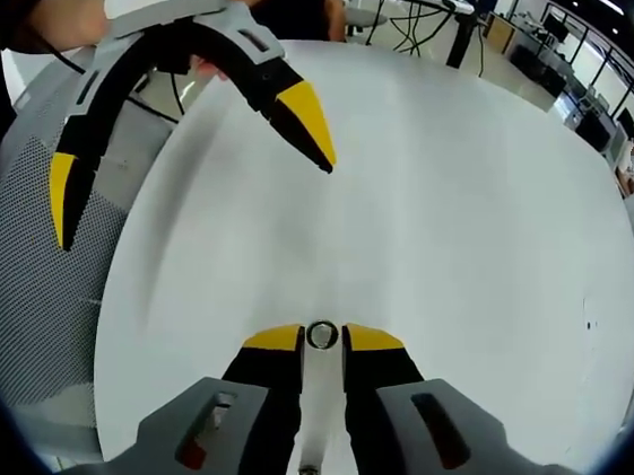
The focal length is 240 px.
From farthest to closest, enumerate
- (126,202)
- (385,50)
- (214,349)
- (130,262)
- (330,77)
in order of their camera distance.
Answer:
(385,50), (330,77), (126,202), (130,262), (214,349)

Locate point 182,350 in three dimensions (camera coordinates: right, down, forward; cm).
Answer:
(-10.1, 8.8, 14.7)

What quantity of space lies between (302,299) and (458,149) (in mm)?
241

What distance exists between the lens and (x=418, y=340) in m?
0.157

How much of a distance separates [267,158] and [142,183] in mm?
142

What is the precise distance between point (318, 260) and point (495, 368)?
19.0cm

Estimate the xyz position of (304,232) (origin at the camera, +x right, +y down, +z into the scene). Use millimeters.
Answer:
(-10, -4, 188)

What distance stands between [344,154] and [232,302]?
0.167 m

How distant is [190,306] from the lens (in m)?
0.161

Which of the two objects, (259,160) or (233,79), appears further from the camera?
(259,160)

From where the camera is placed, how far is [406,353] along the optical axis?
0.257 ft

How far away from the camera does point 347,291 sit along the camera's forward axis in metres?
0.171

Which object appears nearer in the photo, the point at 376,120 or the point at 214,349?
the point at 214,349

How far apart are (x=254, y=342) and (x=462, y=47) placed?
2.167 ft

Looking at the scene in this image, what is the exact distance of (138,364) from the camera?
136 millimetres

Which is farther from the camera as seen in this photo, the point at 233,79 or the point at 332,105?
the point at 332,105

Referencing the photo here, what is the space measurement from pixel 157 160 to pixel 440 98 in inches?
15.30

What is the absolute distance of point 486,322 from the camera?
160 millimetres

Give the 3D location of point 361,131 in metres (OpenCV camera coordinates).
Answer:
(0.048, -0.113, 0.236)

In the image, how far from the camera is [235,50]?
0.312 feet

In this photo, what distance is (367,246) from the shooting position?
0.608ft

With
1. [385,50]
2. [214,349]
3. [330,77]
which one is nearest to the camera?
[214,349]

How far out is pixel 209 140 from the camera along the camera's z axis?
227 mm
